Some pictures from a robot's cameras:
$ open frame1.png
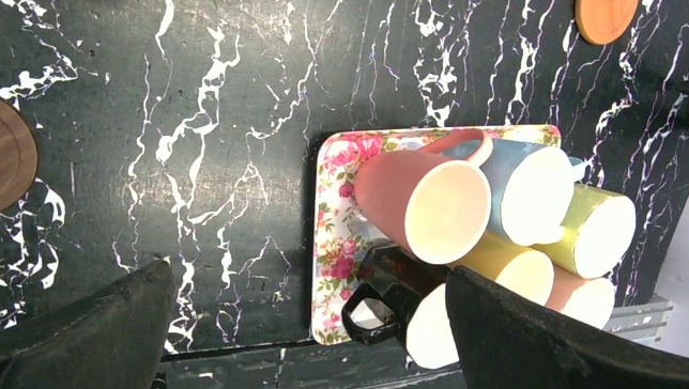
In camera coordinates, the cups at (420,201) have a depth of 34.6 centimeters.
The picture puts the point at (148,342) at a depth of 12.1 centimeters.
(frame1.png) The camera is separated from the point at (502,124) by 50.5 centimeters.
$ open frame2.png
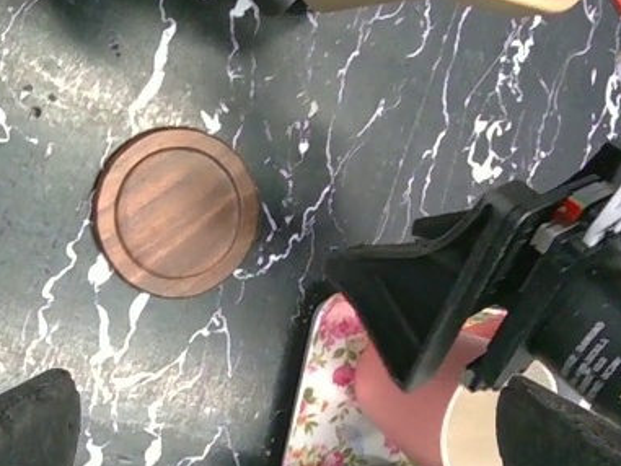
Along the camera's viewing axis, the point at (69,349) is 35.9 centimeters out.
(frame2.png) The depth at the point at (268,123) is 39.8 centimeters.
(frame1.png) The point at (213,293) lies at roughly 40.3 centimeters from the camera.
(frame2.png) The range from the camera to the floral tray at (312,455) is 43.5 centimeters.
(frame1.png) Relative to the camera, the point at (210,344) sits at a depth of 41.5 centimeters.
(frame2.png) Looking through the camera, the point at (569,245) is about 24.9 centimeters away.
